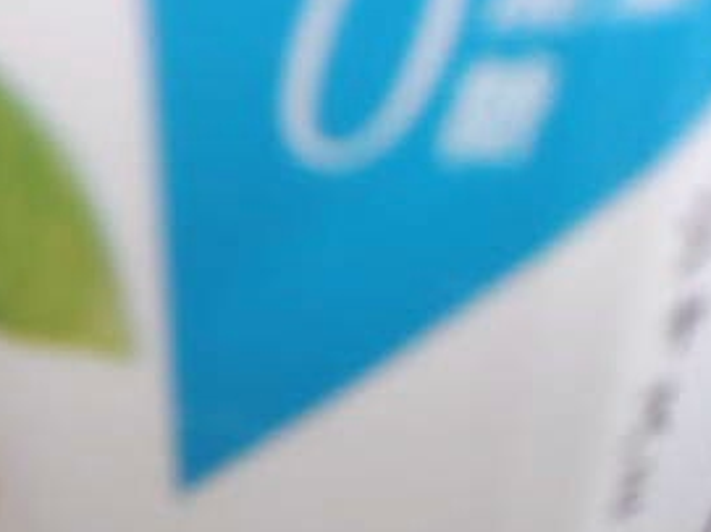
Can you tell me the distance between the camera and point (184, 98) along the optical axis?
45mm

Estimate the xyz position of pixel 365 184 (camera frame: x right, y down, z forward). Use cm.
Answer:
(0.0, -0.3, 4.6)

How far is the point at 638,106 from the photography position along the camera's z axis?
1.81 inches

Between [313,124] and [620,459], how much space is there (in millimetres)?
22

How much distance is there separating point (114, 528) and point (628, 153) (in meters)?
0.028

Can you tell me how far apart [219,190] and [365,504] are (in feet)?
0.053

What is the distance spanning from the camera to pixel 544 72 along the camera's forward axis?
45 mm

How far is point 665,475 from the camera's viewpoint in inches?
2.27

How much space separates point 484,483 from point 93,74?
0.025 metres

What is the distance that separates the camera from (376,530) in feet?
0.175

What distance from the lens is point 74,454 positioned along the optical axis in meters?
0.052

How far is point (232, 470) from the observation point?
0.052m

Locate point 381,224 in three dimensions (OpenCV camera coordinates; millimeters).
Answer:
(1, -2, 47)

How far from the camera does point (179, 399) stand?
0.051 metres

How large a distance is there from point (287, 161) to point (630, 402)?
20 mm

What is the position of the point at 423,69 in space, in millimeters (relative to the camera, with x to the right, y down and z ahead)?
(2, -7, 45)

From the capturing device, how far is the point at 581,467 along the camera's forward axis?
5.4 cm
